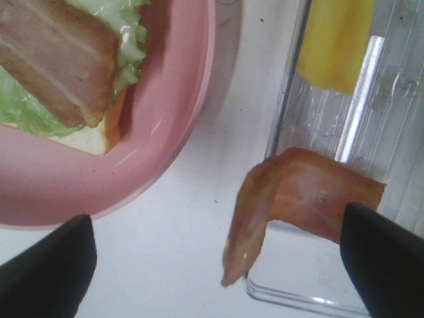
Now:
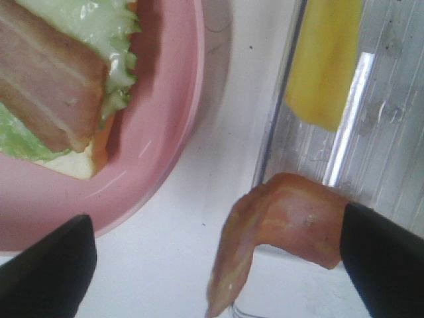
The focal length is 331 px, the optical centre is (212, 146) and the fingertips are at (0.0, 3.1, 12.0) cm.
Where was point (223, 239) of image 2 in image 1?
[238, 205]
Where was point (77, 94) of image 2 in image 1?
[90, 68]
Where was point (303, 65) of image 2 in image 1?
[317, 30]
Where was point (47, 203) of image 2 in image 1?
[62, 180]
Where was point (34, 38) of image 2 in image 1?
[44, 12]
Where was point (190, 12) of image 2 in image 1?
out of view
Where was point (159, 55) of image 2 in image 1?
[169, 29]
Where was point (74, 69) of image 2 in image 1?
[85, 43]
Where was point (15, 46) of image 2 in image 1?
[26, 21]
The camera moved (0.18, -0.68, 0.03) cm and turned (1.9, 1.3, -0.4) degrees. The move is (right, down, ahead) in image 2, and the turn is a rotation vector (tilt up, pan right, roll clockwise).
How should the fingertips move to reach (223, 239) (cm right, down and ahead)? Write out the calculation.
Same point in image 1: (238, 205)
Lens distortion: small
With the camera's turn undone = (238, 205) rotated by (-1.9, -1.3, 0.4) degrees = (230, 216)
Parallax in y = 216 - 239 = -23 px
Pixels from centre = 216 - 146 = 70 px
Depth = (focal length * move down - pixels from centre * move ahead) / parallax = (331 * (-0.68) - 70 * 0.03) / (-23) = (-225.08 - 2.1) / (-23) = -227.18 / (-23) = 9.9 cm
Right of the camera = (x - centre x) * depth / focal length = (223 - 212) * 9.9 / 331 = 0.3 cm
Down from the camera = (y - centre y) * depth / focal length = (239 - 146) * 9.9 / 331 = 2.8 cm
From the fingertips = (right, down, depth) - fingertips = (0.3, 2.8, 9.9) - (0.0, 3.1, 12.0) = (0.3, -0.3, -2.1) cm
Between the fingers? maybe
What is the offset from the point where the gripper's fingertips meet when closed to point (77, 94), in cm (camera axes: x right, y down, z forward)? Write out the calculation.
Same point in image 1: (90, 68)
Lens distortion: small
With the camera's turn undone = (90, 68) rotated by (-1.9, -1.3, 0.4) degrees = (83, 78)
Parallax in y = 78 - 94 = -16 px
Pixels from centre = 78 - 146 = -68 px
Depth = (focal length * move down - pixels from centre * move ahead) / parallax = (331 * (-0.68) - (-68) * 0.03) / (-16) = (-225.08 - (-2.04)) / (-16) = -223.04 / (-16) = 13.9 cm
Right of the camera = (x - centre x) * depth / focal length = (77 - 212) * 13.9 / 331 = -5.7 cm
Down from the camera = (y - centre y) * depth / focal length = (94 - 146) * 13.9 / 331 = -2.2 cm
From the fingertips = (right, down, depth) - fingertips = (-5.7, -2.2, 13.9) - (0.0, 3.1, 12.0) = (-5.7, -5.3, 1.9) cm
Between the fingers? no
